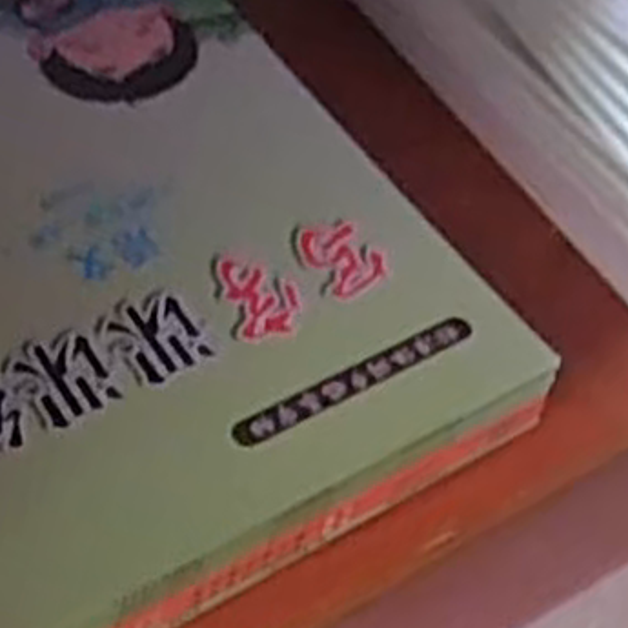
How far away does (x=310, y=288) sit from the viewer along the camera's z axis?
1.336 feet

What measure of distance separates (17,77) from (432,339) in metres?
0.174

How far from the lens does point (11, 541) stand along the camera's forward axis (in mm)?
348

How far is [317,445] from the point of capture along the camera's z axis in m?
0.369

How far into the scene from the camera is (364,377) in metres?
0.384

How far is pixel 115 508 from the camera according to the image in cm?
35.4

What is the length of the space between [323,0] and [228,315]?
0.661 feet

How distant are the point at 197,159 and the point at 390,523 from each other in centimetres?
13.6

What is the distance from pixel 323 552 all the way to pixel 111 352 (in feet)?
0.275

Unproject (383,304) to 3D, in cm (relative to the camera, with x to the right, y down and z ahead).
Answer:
(2.1, -0.3, 40.1)

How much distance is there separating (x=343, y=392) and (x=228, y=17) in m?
0.172

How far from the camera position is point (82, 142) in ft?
1.449

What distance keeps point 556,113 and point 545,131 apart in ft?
0.034

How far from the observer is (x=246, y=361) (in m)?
0.388

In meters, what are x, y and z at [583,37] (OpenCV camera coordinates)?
(0.087, -0.089, 0.431)

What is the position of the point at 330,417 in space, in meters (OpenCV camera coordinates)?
(0.005, 0.029, 0.373)

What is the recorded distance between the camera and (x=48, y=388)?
379 mm

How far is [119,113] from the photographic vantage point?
453mm
